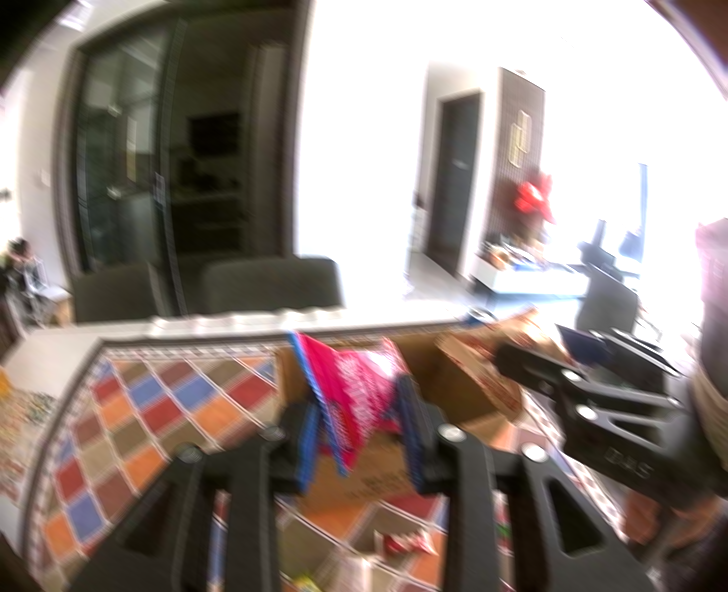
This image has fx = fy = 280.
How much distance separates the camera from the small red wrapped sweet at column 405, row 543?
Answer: 22 centimeters.
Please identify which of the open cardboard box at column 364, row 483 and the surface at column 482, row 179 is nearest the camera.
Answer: The open cardboard box at column 364, row 483.
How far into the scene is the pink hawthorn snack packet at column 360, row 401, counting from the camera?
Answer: 10 centimeters.
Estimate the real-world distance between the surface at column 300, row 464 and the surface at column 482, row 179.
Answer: 280 centimeters.
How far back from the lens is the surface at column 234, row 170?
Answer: 275 centimeters.
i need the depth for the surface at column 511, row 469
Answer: 6 centimeters.
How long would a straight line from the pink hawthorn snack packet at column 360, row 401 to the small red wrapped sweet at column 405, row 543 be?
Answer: 25 centimeters.
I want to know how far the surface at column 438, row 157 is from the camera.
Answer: 305 centimeters.
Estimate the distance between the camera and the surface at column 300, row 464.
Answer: 7 centimeters.
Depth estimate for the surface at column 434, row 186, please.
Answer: 323 centimeters.
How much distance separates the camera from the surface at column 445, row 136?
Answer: 288 centimeters.
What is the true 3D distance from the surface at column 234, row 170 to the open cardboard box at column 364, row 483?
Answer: 343 centimeters.
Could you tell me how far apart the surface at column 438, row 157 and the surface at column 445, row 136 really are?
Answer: 29 centimeters.
